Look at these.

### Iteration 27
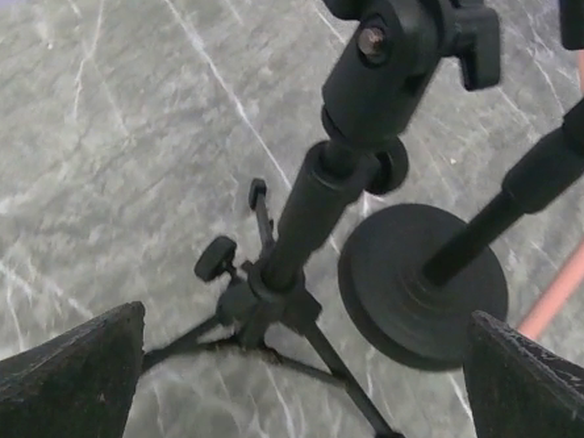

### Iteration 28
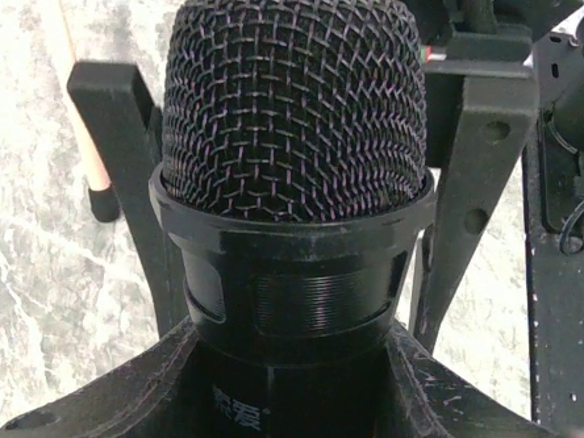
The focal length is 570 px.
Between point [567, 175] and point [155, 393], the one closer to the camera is point [155, 393].
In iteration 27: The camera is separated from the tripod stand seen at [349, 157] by 15.6 cm.
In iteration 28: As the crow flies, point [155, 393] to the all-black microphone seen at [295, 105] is 5.0 cm.
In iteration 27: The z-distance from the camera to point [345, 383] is 27.2 cm.
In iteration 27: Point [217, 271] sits 24.0 cm from the camera.
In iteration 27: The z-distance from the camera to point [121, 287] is 30.3 cm.
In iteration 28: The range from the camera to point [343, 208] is 9.0 cm.
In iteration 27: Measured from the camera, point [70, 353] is 11.0 cm away.
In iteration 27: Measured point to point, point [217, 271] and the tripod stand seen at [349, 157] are 10.4 cm apart.
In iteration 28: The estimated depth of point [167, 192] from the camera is 9.8 cm.
